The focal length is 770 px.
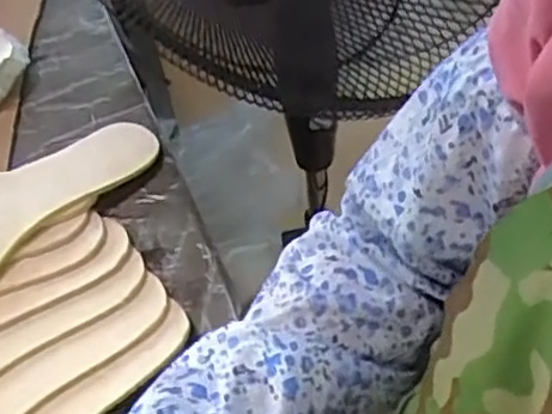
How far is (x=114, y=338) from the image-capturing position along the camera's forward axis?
535 mm

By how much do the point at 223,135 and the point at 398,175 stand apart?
0.930 meters

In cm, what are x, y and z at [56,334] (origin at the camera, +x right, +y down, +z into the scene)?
(-15.3, 8.9, 53.4)

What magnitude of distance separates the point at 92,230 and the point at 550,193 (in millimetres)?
398

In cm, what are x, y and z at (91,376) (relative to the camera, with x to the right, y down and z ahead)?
(-12.6, 11.5, 52.2)

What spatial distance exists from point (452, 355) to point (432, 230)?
68mm

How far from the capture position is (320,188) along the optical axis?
0.971 m

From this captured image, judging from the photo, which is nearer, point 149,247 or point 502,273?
point 502,273

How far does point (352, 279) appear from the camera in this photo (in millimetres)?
361

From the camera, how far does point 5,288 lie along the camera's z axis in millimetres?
553

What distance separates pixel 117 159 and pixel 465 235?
354 millimetres

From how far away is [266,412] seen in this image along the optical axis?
1.053ft

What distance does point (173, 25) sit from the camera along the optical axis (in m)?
0.583

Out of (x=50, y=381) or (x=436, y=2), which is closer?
(x=50, y=381)

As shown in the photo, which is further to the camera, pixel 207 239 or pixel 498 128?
pixel 207 239

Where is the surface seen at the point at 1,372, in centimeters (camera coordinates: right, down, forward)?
(-18.7, 11.3, 51.9)

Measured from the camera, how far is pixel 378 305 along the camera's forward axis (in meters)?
0.355

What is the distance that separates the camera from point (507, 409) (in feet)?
0.834

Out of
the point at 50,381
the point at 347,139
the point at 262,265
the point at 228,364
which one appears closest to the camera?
the point at 228,364

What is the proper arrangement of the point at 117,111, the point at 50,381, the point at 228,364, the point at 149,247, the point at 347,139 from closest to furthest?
the point at 228,364 → the point at 50,381 → the point at 149,247 → the point at 117,111 → the point at 347,139

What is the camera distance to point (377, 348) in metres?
0.361

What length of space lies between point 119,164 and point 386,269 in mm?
317

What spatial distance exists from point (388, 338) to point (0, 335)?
0.301 metres
